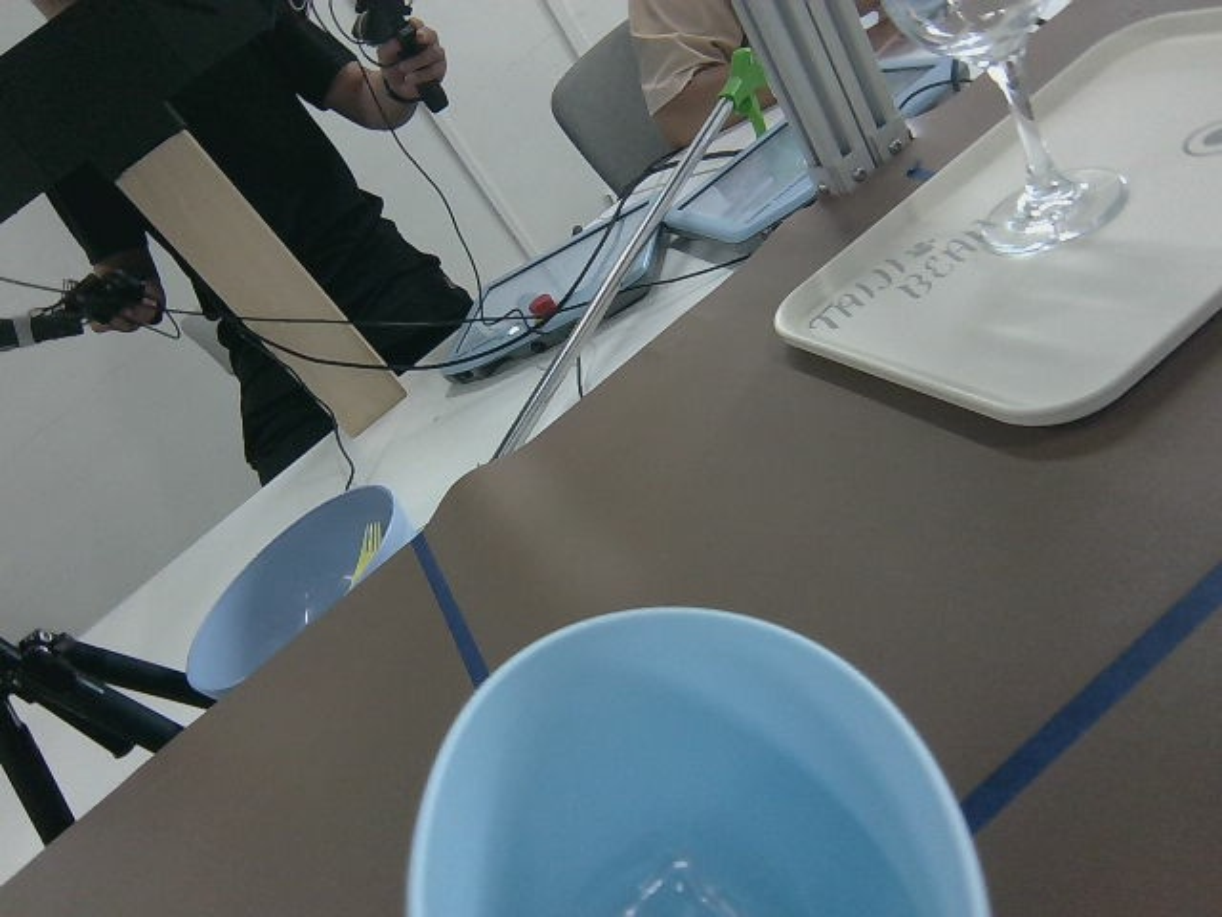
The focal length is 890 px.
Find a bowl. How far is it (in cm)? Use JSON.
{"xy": [298, 574], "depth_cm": 74.0}
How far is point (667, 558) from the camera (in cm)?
42.0
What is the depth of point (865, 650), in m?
0.317
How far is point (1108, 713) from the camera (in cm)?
25.3
